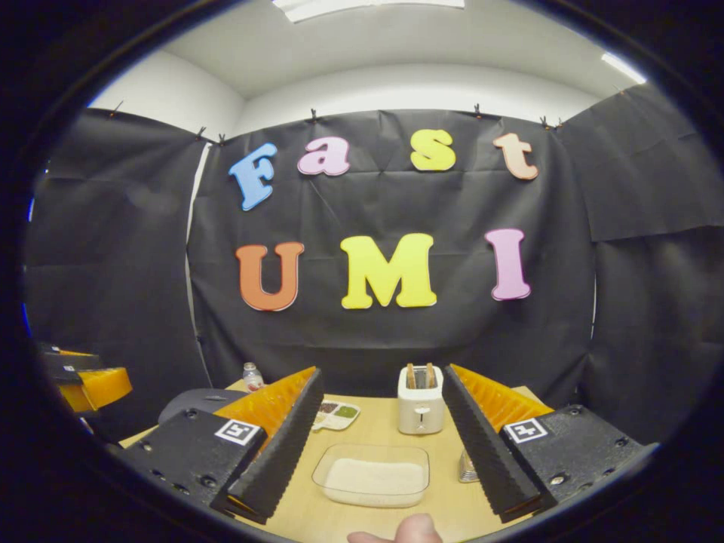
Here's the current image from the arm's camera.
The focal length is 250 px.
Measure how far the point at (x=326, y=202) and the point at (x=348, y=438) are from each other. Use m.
Roughly 0.960 m.

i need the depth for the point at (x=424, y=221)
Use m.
Roughly 0.916 m.

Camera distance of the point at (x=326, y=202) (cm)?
Roughly 96.6 cm.

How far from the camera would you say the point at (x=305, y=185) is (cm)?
Roughly 97.7 cm.

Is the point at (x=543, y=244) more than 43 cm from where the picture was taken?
Yes.

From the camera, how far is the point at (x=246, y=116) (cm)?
Roughly 144.0 cm.

